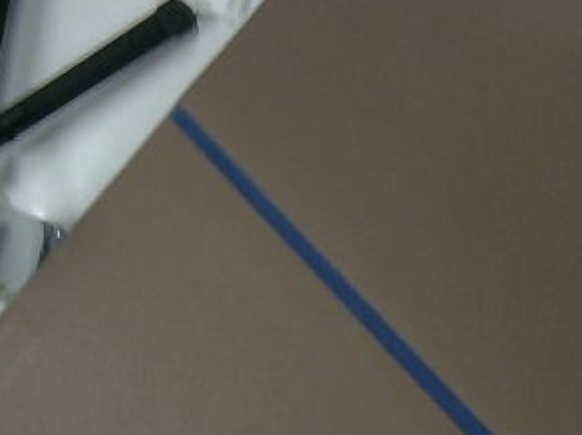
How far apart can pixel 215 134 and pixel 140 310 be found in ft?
0.36

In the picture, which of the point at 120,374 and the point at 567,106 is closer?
the point at 567,106

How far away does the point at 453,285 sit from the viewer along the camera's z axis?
1.438ft

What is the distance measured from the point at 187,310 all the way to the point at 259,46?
0.506 feet

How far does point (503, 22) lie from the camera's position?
1.513 ft

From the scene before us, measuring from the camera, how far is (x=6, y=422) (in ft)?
1.83

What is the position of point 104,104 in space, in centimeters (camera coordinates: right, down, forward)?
(-14.0, -8.4, 71.9)

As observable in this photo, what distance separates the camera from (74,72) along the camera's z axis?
70.2cm

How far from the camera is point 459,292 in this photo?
1.431ft

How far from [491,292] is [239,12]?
13.30 inches

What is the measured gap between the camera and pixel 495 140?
0.45 m

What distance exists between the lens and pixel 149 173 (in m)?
0.55

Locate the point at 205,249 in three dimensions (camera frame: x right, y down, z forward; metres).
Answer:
(-0.047, 0.018, 0.517)

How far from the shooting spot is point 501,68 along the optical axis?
455 mm

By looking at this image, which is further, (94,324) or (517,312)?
(94,324)

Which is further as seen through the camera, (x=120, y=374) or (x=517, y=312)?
(x=120, y=374)

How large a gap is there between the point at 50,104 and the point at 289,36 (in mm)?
256

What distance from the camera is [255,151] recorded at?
1.697 feet

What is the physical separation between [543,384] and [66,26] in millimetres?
518

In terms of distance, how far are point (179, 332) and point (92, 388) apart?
2.60 inches

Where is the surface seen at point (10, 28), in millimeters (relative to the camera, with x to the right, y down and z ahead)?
(-230, -155, 800)
